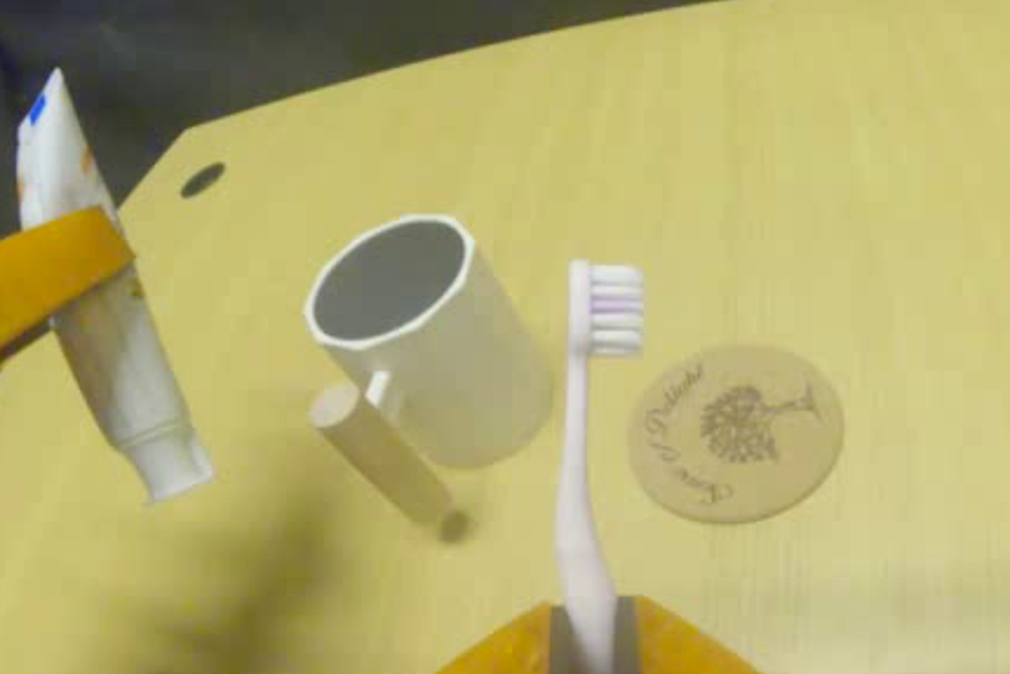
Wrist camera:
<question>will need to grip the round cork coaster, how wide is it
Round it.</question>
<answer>3 in</answer>
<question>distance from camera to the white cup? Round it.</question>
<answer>10 in</answer>
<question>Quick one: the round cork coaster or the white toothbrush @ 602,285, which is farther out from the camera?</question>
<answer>The round cork coaster</answer>
